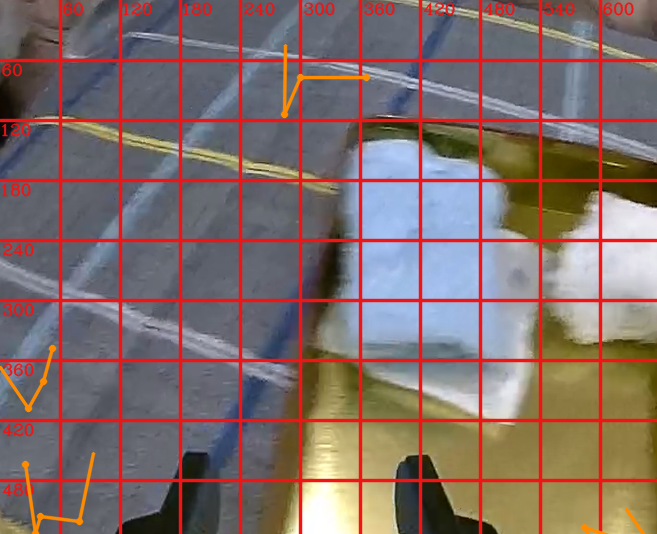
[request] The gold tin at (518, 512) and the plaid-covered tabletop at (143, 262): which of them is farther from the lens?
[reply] plaid-covered tabletop
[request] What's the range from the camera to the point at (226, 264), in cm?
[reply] 28
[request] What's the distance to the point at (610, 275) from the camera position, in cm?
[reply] 22
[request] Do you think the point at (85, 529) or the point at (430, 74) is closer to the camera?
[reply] point at (85, 529)
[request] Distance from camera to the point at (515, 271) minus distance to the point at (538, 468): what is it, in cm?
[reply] 5
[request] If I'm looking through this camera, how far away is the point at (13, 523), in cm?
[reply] 19
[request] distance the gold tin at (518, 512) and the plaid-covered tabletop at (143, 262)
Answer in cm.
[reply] 20
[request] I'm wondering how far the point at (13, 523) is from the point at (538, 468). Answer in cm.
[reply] 21
